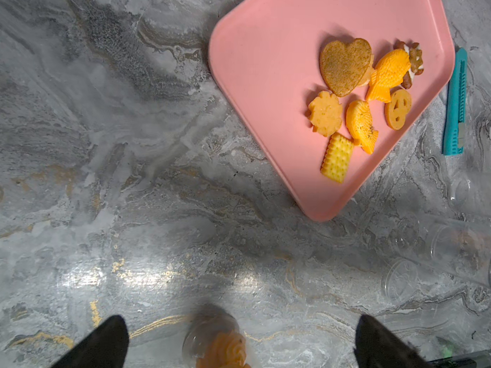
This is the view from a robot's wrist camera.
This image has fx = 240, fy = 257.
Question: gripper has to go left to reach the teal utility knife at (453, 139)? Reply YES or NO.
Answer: NO

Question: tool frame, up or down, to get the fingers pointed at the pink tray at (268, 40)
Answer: up

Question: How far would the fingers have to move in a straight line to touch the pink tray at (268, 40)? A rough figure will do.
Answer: 9 in

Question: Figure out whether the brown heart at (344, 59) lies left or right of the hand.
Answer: right

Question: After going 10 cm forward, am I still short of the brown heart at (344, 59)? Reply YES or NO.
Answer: YES

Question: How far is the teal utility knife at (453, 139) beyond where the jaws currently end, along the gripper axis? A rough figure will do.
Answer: 11 in

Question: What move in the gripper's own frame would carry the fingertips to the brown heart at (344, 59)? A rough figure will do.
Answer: right: 4 in, up: 4 in, forward: 8 in

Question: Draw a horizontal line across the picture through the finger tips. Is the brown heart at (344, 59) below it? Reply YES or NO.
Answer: NO

